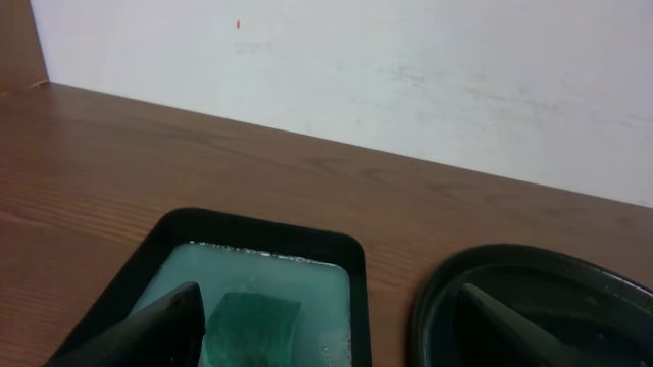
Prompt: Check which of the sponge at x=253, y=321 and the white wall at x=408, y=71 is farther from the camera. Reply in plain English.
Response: Between the white wall at x=408, y=71 and the sponge at x=253, y=321, the one that lies farther from the camera is the white wall.

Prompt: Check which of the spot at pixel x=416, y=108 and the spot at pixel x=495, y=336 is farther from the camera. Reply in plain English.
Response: Between the spot at pixel x=495, y=336 and the spot at pixel x=416, y=108, the one that lies farther from the camera is the spot at pixel x=416, y=108.

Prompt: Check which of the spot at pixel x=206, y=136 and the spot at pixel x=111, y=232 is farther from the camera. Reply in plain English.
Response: Between the spot at pixel x=111, y=232 and the spot at pixel x=206, y=136, the one that lies farther from the camera is the spot at pixel x=206, y=136.

